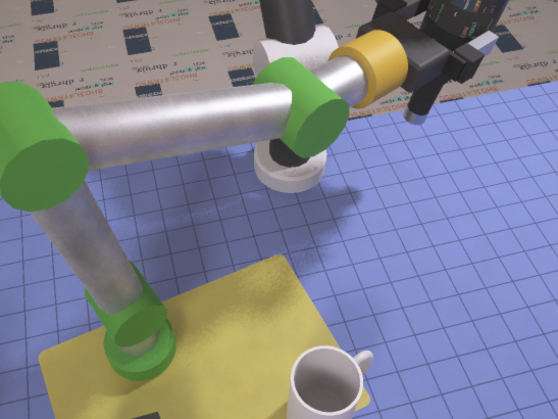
Tell me how far into the scene the mug at column 324, row 391 sits, measured from the camera. Round it.
Answer:
70 centimetres
In three-dimensional space, how far apart are the mug at column 324, row 391 and the bottle at column 458, row 25? Round it.
Answer:
43 centimetres
Can you tell how much farther the camera is from the spot at column 191, row 58 than from the spot at column 314, row 388? Round it.
Answer:
130 centimetres
How far into the scene is the spot at column 185, row 201, counting from the camera? Round it.
Answer:
87 centimetres
